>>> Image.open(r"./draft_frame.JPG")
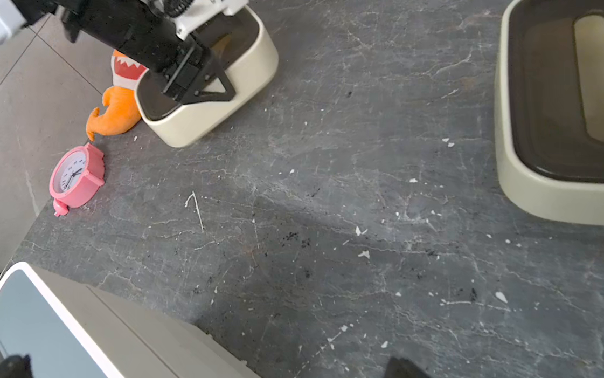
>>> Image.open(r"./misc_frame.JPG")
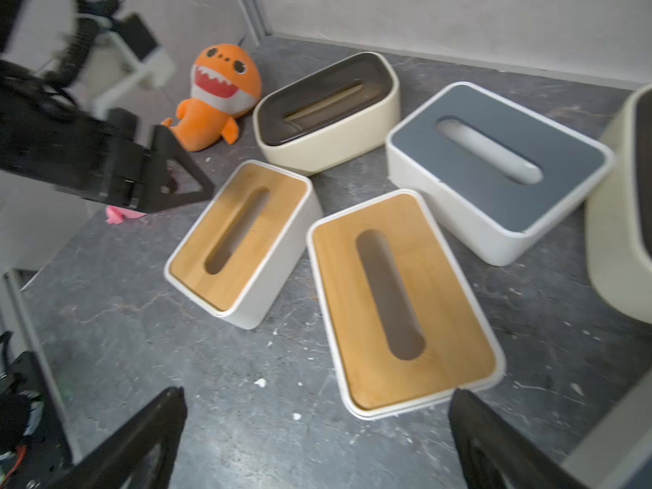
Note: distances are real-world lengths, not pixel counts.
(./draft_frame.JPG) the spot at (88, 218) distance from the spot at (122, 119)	0.18 m
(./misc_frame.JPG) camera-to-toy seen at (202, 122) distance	0.47 m
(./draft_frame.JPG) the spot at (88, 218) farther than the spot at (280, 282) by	0.16 m
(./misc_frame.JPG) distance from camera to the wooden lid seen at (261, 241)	0.31 m
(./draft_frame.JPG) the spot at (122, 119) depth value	0.61 m
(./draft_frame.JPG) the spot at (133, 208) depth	0.55 m
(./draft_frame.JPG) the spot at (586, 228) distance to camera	0.37 m
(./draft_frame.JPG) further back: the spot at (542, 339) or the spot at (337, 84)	the spot at (337, 84)
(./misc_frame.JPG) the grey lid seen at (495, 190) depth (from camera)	0.26 m
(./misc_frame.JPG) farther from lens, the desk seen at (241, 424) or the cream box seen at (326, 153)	the cream box
